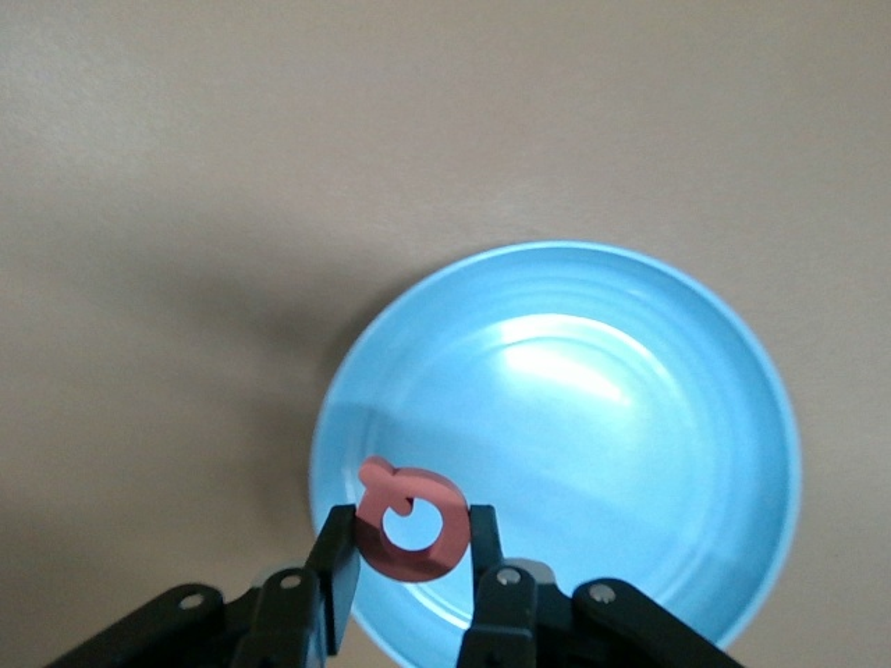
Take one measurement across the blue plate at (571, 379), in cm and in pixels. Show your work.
Physical span ≈ 18.8 cm
Edges: (350, 353), (799, 484)
Span in pixels = √((799 - 350)² + (484 - 353)²) = 468 px
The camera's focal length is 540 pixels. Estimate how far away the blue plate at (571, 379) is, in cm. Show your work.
Depth = focal length · physical span / span in pixels = 540 · 18.8 / 468 = 21.7 cm
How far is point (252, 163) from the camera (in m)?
0.23
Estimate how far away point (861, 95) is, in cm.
23.3
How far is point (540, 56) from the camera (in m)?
0.23
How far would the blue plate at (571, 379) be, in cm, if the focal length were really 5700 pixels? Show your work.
Depth = focal length · physical span / span in pixels = 5700 · 18.8 / 468 = 229.0 cm
